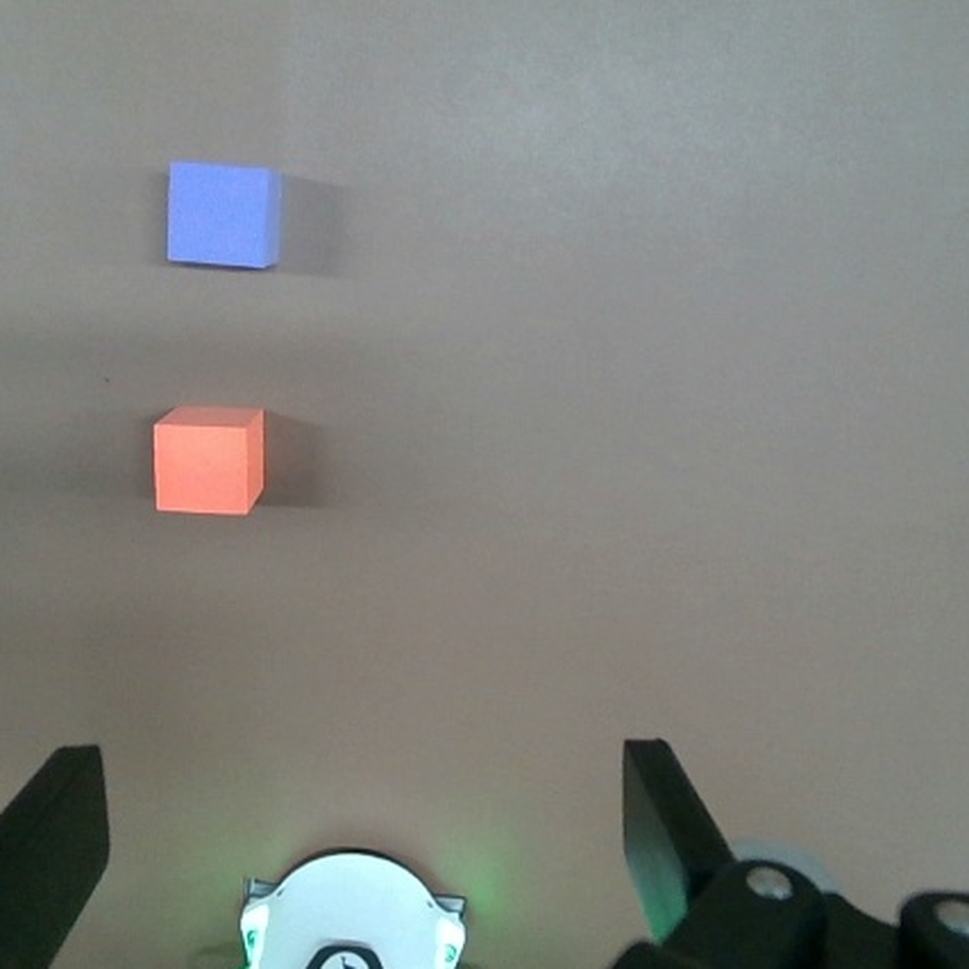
Prompt: Where, right or left, would the blue block @ (223, 205) be in a top-bottom flipped copy of the picture?
[1] right
[2] left
Response: [2]

Prompt: Which way must the camera pan, left or right, for the blue block @ (223, 205) to leave the frame without ever passing the middle?
[1] right
[2] left
Response: [1]

Prompt: Someone facing the camera is told to glance toward the orange block @ (207, 445). With 12 o'clock straight ahead, should they glance nearer 3 o'clock or 9 o'clock?
[1] 3 o'clock
[2] 9 o'clock
Response: [1]

Prompt: If this photo were printed and then turned round through a full circle, which side would the orange block @ (207, 445) be on, right or left?
[1] right
[2] left
Response: [2]

